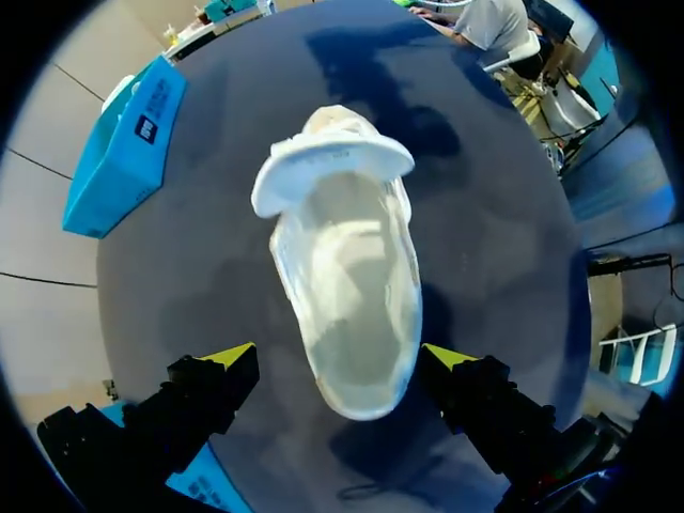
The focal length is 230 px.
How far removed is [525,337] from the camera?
0.194 m

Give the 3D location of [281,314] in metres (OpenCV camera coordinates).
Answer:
(-0.064, 0.058, 0.239)

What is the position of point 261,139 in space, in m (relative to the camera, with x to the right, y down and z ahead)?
(-0.112, -0.174, 0.275)

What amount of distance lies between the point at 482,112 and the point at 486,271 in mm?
245

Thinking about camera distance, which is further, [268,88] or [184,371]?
[268,88]

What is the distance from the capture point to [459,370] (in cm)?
6.8

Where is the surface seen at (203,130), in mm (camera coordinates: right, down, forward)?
(-244, -234, 300)

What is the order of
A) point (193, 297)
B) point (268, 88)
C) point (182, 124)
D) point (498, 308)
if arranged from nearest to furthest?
point (498, 308) → point (193, 297) → point (268, 88) → point (182, 124)

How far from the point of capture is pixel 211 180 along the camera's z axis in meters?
0.278

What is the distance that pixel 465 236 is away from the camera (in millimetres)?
222

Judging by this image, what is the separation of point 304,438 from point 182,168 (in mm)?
449

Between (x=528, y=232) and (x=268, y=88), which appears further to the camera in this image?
(x=268, y=88)

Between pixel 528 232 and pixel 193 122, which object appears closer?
pixel 528 232

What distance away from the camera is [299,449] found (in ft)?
0.698

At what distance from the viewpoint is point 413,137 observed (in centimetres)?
24.5

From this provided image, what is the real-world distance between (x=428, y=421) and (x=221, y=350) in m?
0.266

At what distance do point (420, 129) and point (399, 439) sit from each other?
38.7 centimetres

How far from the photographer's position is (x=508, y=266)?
8.25 inches

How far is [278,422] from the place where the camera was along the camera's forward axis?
0.727 feet

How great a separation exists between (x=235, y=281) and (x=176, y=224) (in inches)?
5.93

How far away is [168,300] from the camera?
26.4cm

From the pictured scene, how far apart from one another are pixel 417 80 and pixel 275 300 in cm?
38.4

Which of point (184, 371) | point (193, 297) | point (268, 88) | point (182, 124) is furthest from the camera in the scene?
point (182, 124)
